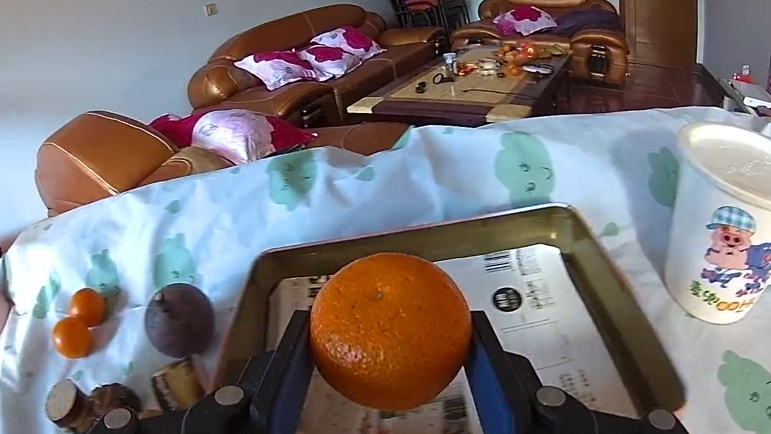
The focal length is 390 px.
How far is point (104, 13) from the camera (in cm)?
165.9
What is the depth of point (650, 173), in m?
0.242
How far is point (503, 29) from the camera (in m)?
3.006
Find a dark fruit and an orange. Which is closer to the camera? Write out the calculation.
Dark fruit: at (179, 314), depth ≈ 20.9 cm
Orange: at (390, 322), depth ≈ 9.4 cm
Depths: 9.4 < 20.9
Closer: orange
